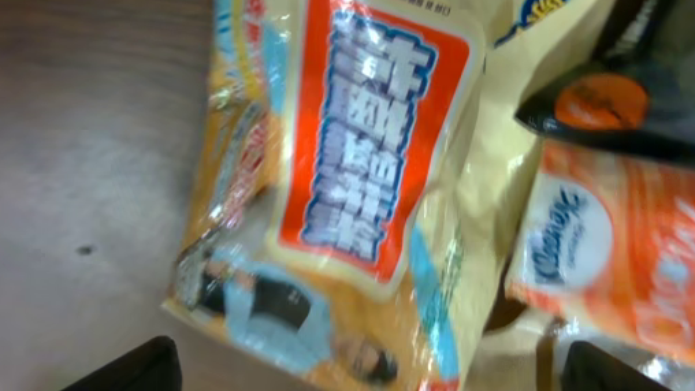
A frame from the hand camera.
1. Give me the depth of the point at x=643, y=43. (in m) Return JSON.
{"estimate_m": 0.113}
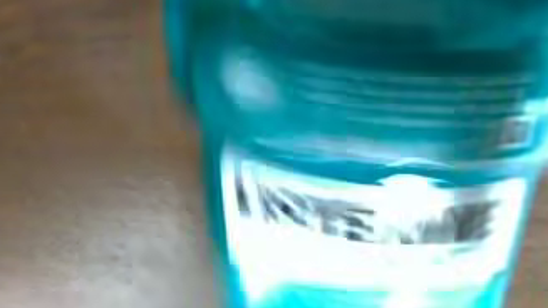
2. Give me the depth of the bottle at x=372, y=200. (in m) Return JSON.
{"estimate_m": 0.093}
